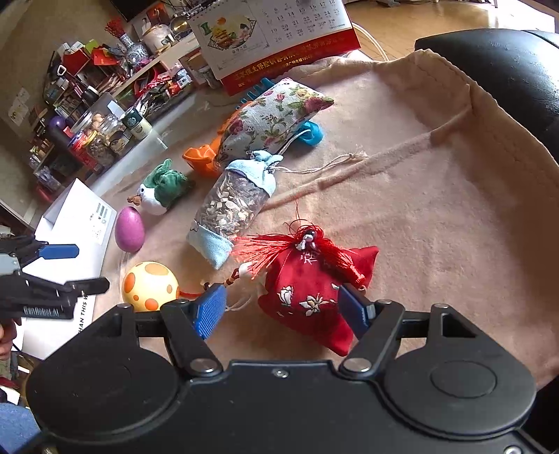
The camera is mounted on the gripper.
Input: i need the depth for the red embroidered sachet at pixel x=314, y=286
1) 8.4 cm 2) 4.7 cm 3) 15.0 cm 4) 2.6 cm
Output: 3
Input: The floral pouch at pixel x=272, y=122 is how far from the camera?
1) 87.7 cm 2) 48.7 cm 3) 27.0 cm
Output: 3
Input: Does the desk calendar at pixel x=279, y=38 fall at a range of less than 50 cm from the camera?
1) Yes 2) No
Output: 1
Input: depth from camera for the white box at pixel x=76, y=224
1) 72.1 cm 2) 32.9 cm
Output: 2
Input: Okay, the spot at pixel x=280, y=289 versus the beige cloth at pixel x=436, y=196: which one's closer to the camera?
1) the beige cloth at pixel x=436, y=196 2) the spot at pixel x=280, y=289
Output: 2
